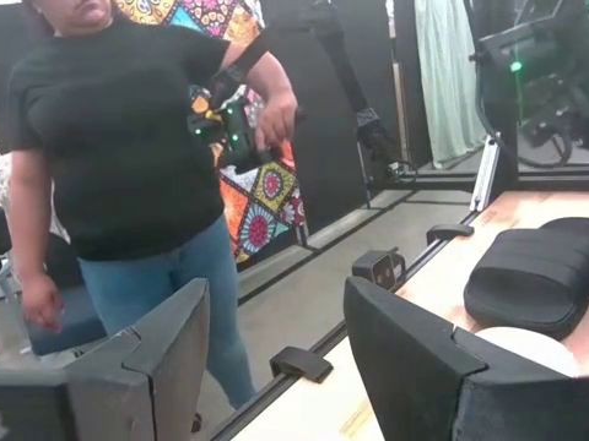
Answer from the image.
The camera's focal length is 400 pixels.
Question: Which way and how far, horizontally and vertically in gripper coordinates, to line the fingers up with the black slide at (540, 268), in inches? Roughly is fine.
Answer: right: 10, down: 4

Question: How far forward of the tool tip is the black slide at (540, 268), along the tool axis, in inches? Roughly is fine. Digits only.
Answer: 9

